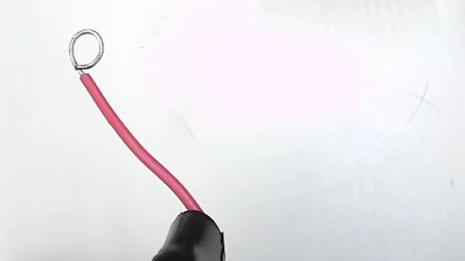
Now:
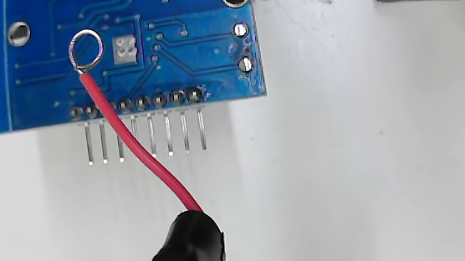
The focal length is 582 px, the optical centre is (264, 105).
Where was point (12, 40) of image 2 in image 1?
out of view
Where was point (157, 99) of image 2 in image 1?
out of view
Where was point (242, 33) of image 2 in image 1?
out of view
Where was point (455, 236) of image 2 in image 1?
out of view
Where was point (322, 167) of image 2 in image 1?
out of view
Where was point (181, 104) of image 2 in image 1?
out of view
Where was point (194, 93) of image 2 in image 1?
out of view
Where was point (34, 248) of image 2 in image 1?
[235, 37]
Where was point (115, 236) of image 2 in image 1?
[323, 29]
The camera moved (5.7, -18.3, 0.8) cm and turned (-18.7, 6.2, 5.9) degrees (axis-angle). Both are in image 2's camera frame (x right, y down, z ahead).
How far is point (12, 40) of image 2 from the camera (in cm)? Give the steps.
Same point in image 1: out of view, so can't triangulate
Depth ≈ 16.8 cm
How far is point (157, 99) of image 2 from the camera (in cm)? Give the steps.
Same point in image 1: out of view, so can't triangulate
Depth ≈ 16.7 cm
